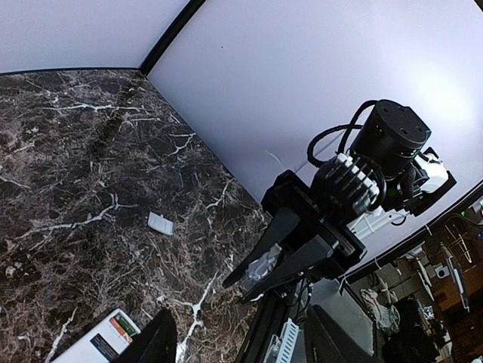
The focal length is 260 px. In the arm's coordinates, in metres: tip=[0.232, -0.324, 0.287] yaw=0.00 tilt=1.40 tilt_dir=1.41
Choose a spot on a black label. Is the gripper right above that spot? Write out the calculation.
Black label: pixel (98, 340)
Where the gripper would land: below the picture
Error right in the picture ≈ 0.005 m
Error up in the picture ≈ 0.035 m
Picture right, in the arm's axes = (cos(yaw), sin(yaw)) = (cos(0.00), sin(0.00)) = (1.000, 0.000)
Picture up, in the arm's axes = (-sin(yaw), cos(yaw)) = (0.000, 1.000)
Move = error right * picture right + error up * picture up = 0.005 * (1.000, 0.000) + 0.035 * (0.000, 1.000) = (0.005, 0.035) m
Goal = tip + move = (0.232, -0.324) + (0.005, 0.035) = (0.237, -0.289) m
Length of the move = sqrt(0.005^2 + 0.035^2) = 0.035 m
Lined up (within 0.02 m)? 0.035 >= 0.02, so no
